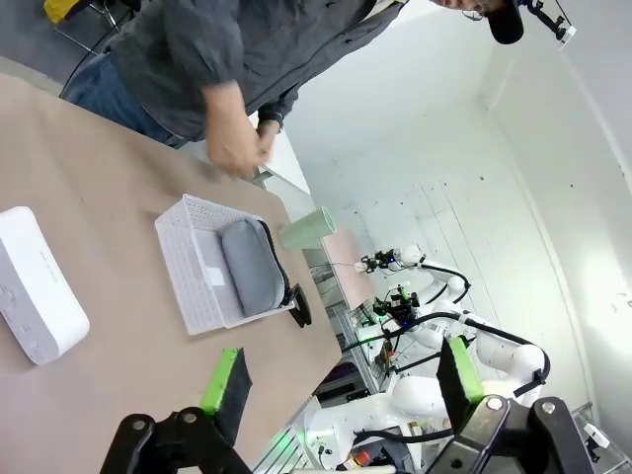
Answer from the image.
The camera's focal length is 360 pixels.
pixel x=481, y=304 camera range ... 2.795 meters
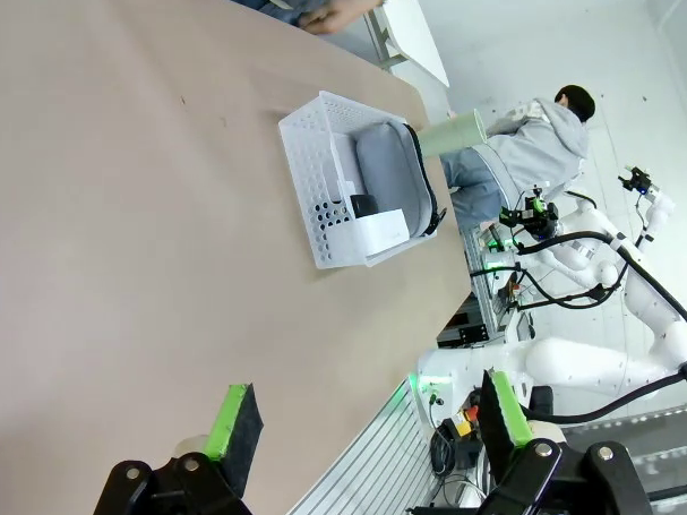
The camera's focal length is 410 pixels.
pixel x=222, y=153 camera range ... 0.399 meters
